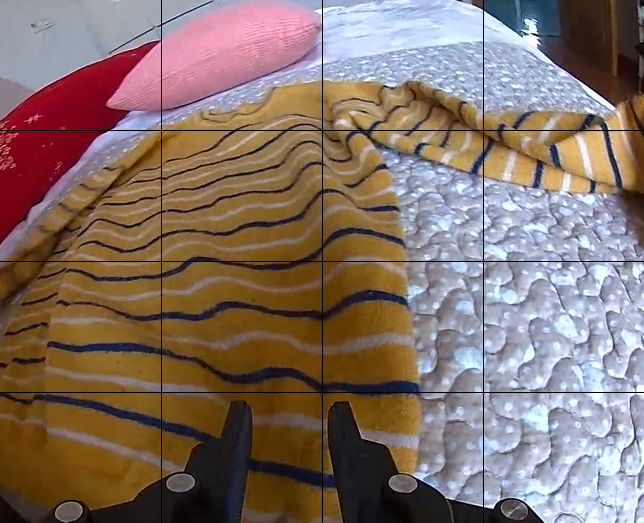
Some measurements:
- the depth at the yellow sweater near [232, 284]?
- 8.9 inches.
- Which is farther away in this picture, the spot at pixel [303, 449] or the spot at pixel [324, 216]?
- The spot at pixel [324, 216].
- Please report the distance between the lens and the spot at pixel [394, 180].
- 10.3 inches.
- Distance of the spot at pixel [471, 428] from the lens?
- 5.3 inches.
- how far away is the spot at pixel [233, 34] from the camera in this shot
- 23.9 inches.
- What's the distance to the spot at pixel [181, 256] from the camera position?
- 10.4 inches.
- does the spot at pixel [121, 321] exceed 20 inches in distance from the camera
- No.
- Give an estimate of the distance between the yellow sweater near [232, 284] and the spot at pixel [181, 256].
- 2.6 inches.
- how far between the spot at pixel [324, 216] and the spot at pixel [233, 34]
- 22.6 inches.
